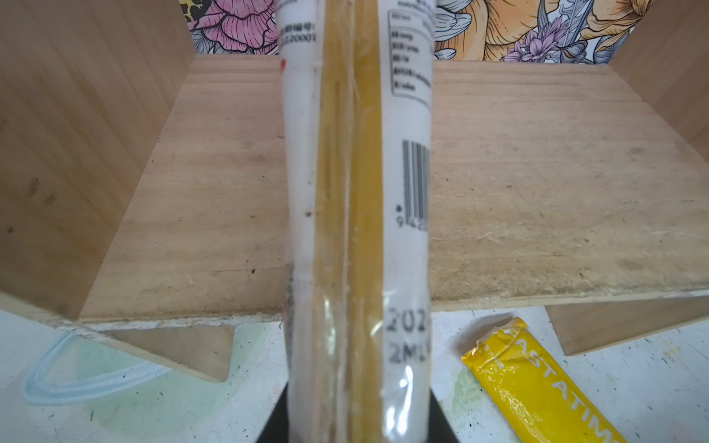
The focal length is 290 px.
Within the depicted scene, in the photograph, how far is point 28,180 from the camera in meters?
0.103

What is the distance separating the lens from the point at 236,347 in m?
0.324

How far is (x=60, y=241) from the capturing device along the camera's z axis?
4.59 inches

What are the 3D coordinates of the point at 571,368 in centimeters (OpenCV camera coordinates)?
(24.3, 15.2, 33.2)

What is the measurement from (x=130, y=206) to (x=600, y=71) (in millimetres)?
377

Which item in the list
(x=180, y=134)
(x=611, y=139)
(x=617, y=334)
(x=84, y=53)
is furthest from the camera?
(x=617, y=334)

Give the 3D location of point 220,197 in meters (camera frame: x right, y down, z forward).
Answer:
(-0.074, -0.013, 0.159)

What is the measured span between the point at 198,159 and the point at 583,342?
1.299 ft

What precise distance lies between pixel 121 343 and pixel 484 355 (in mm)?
306

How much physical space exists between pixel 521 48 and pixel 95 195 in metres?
0.615

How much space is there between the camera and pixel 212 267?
14.0 cm

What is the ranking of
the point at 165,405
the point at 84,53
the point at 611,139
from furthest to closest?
the point at 165,405, the point at 611,139, the point at 84,53

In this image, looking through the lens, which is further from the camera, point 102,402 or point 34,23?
point 102,402

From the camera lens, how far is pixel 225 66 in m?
0.220

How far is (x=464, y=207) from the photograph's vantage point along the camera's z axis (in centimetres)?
16.6

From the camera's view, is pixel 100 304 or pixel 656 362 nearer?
pixel 100 304

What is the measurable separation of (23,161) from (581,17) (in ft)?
2.292

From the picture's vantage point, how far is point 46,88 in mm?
107

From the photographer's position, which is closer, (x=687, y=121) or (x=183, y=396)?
(x=687, y=121)

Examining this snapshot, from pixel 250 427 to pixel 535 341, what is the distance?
1.001ft

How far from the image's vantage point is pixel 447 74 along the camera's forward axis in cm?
23.4

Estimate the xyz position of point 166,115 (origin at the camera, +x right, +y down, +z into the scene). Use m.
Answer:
(-0.124, -0.066, 0.187)

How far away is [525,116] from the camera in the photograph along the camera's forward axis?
21.2cm
